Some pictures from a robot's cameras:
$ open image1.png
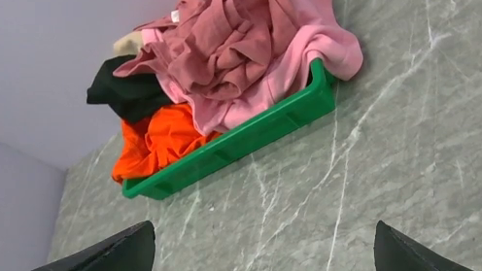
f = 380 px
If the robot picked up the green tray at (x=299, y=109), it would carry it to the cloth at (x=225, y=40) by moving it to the left in the frame.
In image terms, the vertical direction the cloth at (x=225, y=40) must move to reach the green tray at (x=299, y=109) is down.
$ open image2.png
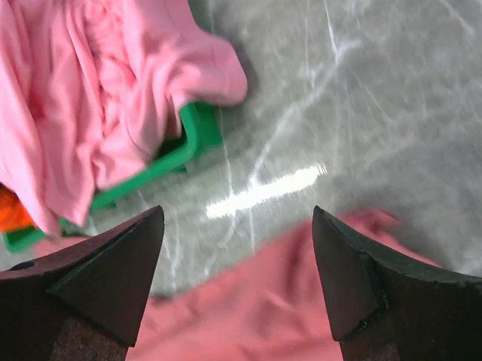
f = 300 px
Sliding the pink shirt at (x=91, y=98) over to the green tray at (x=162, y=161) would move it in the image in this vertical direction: down.
